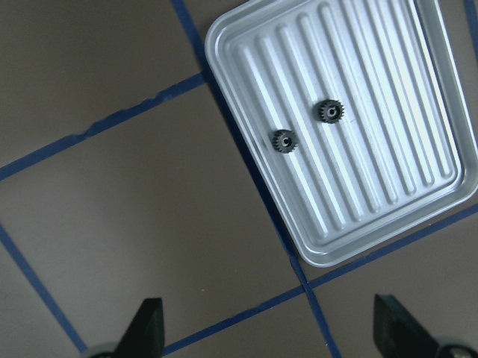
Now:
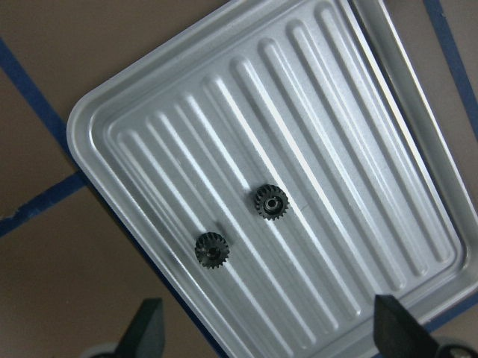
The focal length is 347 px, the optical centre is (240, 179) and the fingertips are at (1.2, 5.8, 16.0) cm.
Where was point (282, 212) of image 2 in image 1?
[338, 119]
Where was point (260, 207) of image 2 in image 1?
[323, 113]
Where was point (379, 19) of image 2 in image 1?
out of view
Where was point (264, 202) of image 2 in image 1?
[326, 110]
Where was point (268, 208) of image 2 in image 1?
[328, 115]
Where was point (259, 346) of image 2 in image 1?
[304, 223]
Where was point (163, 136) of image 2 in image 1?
[264, 53]
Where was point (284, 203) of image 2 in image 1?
[340, 112]
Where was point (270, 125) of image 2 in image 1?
[338, 55]
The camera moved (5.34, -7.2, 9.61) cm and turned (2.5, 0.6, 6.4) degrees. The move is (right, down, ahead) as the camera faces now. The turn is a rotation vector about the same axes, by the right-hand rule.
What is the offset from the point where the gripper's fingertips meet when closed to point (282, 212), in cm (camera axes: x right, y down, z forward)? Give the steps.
In image 1: (338, 119)
Lens distortion: small
With the camera's turn undone = (338, 119) rotated by (-2.5, -0.6, -6.4) degrees = (327, 124)
Parallax in y = 124 - 212 = -88 px
Pixels from centre = 124 - 179 = -55 px
Depth = (focal length * move down - pixels from centre * move ahead) / parallax = (347 * (-7.2) - (-55) * 9.61) / (-88) = (-2498.4 - (-528.55)) / (-88) = -1969.85 / (-88) = 22.4 cm
Right of the camera = (x - centre x) * depth / focal length = (282 - 240) * 22.4 / 347 = 2.7 cm
Down from the camera = (y - centre y) * depth / focal length = (212 - 179) * 22.4 / 347 = 2.1 cm
Offset = (right, down, depth) - fingertips = (2.7, 2.1, 22.4) - (1.2, 5.8, 16.0) = (1.5, -3.7, 6.4) cm
Is that point where the fingertips would close? no
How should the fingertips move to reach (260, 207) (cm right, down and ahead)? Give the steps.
In image 1: (323, 113)
Lens distortion: small
With the camera's turn undone = (323, 113) rotated by (-2.5, -0.6, -6.4) degrees = (312, 120)
Parallax in y = 120 - 207 = -87 px
Pixels from centre = 120 - 179 = -59 px
Depth = (focal length * move down - pixels from centre * move ahead) / parallax = (347 * (-7.2) - (-59) * 9.61) / (-87) = (-2498.4 - (-566.99)) / (-87) = -1931.41 / (-87) = 22.2 cm
Right of the camera = (x - centre x) * depth / focal length = (260 - 240) * 22.2 / 347 = 1.3 cm
Down from the camera = (y - centre y) * depth / focal length = (207 - 179) * 22.2 / 347 = 1.8 cm
Offset = (right, down, depth) - fingertips = (1.3, 1.8, 22.2) - (1.2, 5.8, 16.0) = (0.1, -4.0, 6.2) cm
Is that point where the fingertips would close? no
